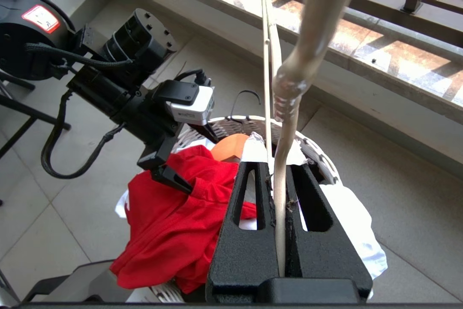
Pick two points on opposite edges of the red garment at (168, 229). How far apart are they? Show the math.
True size ~ 20.8 cm
Edges: (153, 285), (191, 147)
Apparent size = sqrt((191 - 153)**2 + (285 - 147)**2) = 143 px
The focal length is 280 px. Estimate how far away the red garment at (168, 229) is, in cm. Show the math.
Depth = focal length * true size / apparent size = 280 * 20.8 / 143 = 40.7 cm
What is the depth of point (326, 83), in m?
0.69
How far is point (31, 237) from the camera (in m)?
1.01
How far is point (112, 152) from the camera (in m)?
1.01
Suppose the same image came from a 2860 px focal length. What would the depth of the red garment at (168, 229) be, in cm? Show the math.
Depth = focal length * true size / apparent size = 2860 * 20.8 / 143 = 416.0 cm
